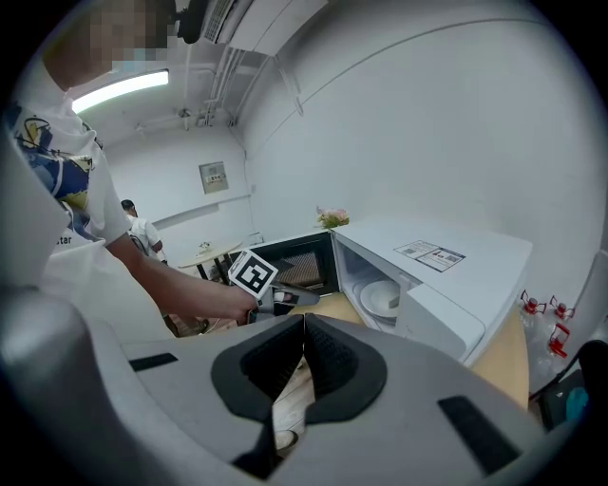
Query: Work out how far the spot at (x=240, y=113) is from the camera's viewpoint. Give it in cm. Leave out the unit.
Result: 210.1
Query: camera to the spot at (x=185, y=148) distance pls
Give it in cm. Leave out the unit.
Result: 200.0
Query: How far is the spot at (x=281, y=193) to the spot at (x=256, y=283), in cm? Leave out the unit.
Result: 193.2
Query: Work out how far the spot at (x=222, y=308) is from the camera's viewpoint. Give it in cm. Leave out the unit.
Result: 24.0
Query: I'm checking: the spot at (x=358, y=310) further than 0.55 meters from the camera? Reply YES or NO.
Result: NO
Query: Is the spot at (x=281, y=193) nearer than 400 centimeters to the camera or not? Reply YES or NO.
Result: YES
